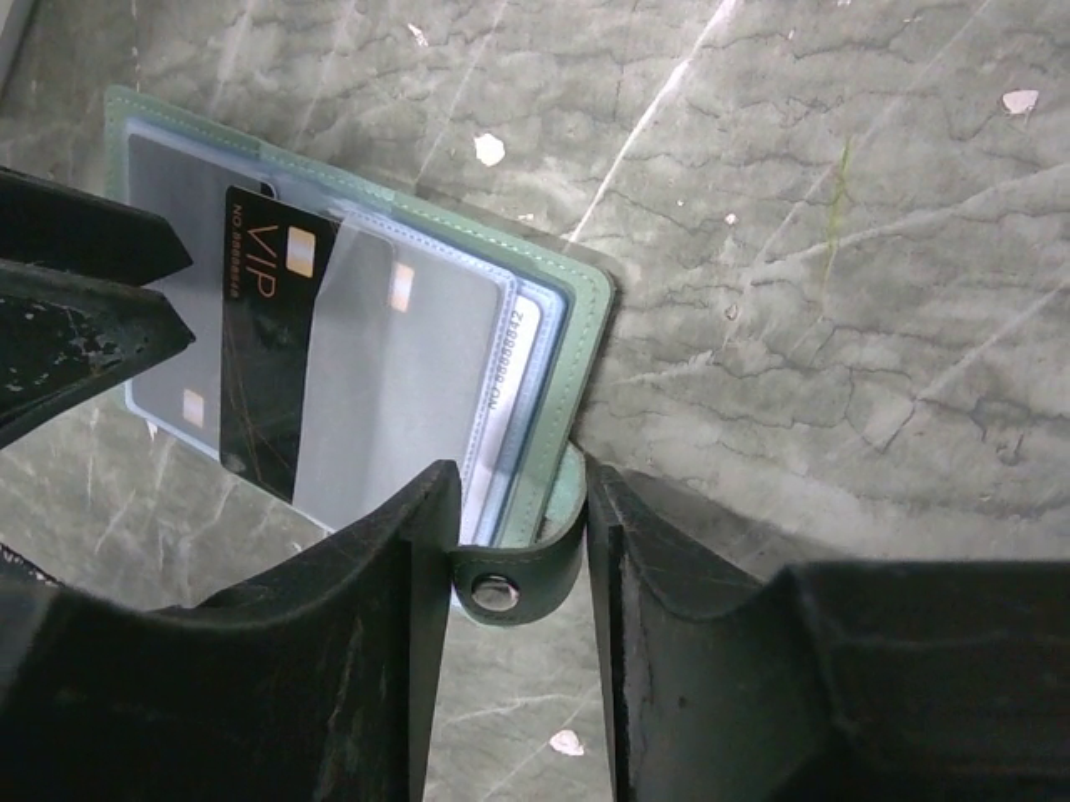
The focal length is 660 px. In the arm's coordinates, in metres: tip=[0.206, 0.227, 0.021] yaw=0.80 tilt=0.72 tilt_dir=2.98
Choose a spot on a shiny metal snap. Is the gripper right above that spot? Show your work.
Shiny metal snap: at (495, 593)
Going straight down, the gripper lands at: (545, 461)
Offset right in the picture ≈ 0.004 m
Offset up in the picture ≈ -0.017 m
Picture right, in the arm's axes = (cos(yaw), sin(yaw)) = (cos(0.80), sin(0.80)) = (0.697, 0.717)
Picture up, in the arm's axes = (-sin(yaw), cos(yaw)) = (-0.717, 0.697)
Move = offset right × picture right + offset up × picture up = 0.004 × (0.697, 0.717) + (-0.017) × (-0.717, 0.697) = (0.015, -0.009) m
New position = tip + move = (0.206, 0.227) + (0.015, -0.009) = (0.221, 0.218) m
Length of the move = √(0.015² + (-0.009)²) = 0.017 m
Lined up (within 0.02 m)? 0.017 < 0.02, so yes
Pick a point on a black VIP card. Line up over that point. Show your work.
Black VIP card: at (276, 243)
Going straight down, the gripper lands at: (545, 461)
Offset right in the picture ≈ -0.074 m
Offset up in the picture ≈ 0.048 m
Picture right, in the arm's axes = (cos(yaw), sin(yaw)) = (cos(0.80), sin(0.80)) = (0.697, 0.717)
Picture up, in the arm's axes = (-sin(yaw), cos(yaw)) = (-0.717, 0.697)
Move = offset right × picture right + offset up × picture up = -0.074 × (0.697, 0.717) + 0.048 × (-0.717, 0.697) = (-0.086, -0.020) m
New position = tip + move = (0.206, 0.227) + (-0.086, -0.020) = (0.120, 0.207) m
Length of the move = √((-0.086)² + (-0.020)²) = 0.088 m
Lined up to begin with (within 0.02 m)? 0.088 ≥ 0.02, so no
